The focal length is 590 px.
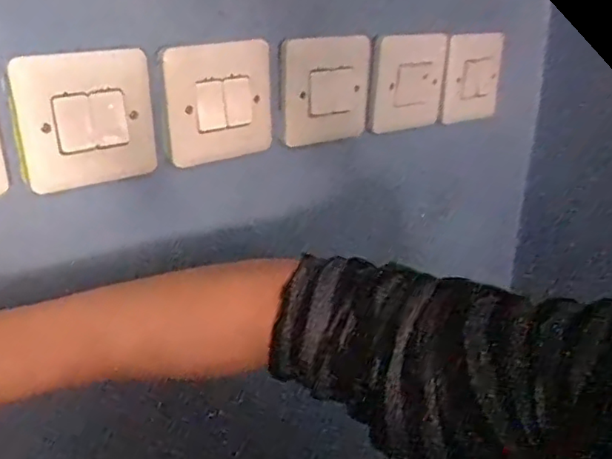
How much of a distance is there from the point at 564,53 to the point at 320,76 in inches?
10.69

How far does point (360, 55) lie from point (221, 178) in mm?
143

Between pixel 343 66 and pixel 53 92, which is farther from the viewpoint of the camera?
pixel 343 66

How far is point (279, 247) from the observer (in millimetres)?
501

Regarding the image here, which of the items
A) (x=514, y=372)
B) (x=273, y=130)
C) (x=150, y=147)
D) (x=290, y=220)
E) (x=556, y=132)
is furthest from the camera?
(x=556, y=132)

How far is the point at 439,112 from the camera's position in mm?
550

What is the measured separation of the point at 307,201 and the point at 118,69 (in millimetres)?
205

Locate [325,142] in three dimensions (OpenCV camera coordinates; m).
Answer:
(0.016, -0.071, 0.484)

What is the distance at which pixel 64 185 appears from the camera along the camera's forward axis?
0.359 meters

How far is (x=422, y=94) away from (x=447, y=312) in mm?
256

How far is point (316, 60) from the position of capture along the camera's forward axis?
1.435 ft

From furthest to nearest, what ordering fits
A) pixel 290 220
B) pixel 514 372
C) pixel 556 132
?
pixel 556 132
pixel 290 220
pixel 514 372

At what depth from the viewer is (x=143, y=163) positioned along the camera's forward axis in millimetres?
382

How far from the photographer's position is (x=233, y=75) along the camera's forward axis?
40.0cm

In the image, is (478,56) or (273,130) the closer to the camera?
(273,130)

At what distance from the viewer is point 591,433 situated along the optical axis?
32.0 cm

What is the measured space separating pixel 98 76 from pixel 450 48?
0.314m

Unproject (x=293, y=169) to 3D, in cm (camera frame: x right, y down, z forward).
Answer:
(-1.0, -4.8, 47.7)

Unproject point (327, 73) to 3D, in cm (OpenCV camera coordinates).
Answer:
(1.7, -11.8, 44.8)

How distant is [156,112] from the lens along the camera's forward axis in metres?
0.378

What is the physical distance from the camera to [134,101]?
14.33 inches

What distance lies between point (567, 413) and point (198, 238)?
27.0cm
